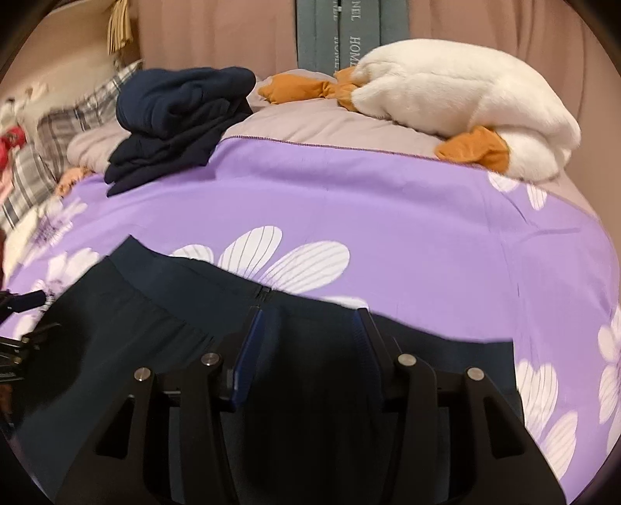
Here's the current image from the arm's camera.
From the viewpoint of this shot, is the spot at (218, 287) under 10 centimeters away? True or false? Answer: false
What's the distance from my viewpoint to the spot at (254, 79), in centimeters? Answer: 36.9 centimeters
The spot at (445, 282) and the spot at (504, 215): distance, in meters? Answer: 0.129 meters
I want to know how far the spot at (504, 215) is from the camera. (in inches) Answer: 8.6 inches
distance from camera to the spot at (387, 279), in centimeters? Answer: 21.2 centimeters
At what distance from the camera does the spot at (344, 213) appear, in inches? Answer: 10.7 inches
